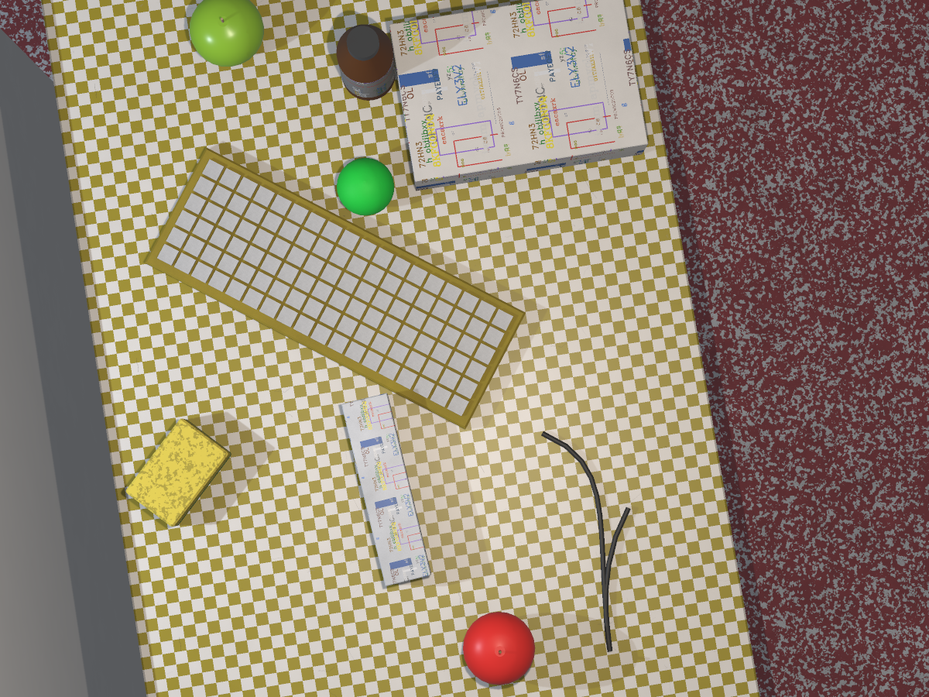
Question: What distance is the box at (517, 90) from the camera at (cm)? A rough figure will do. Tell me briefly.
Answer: Looks like 186 cm.

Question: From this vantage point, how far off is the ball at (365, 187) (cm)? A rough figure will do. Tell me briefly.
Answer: 185 cm.

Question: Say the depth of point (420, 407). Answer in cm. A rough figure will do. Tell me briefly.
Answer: Estimated at 190 cm.

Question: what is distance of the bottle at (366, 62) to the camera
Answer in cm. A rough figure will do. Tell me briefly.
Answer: Approximately 179 cm.

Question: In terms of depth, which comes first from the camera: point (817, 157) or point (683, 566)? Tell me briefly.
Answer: Point (683, 566).

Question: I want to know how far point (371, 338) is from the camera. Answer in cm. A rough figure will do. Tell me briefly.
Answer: 188 cm.

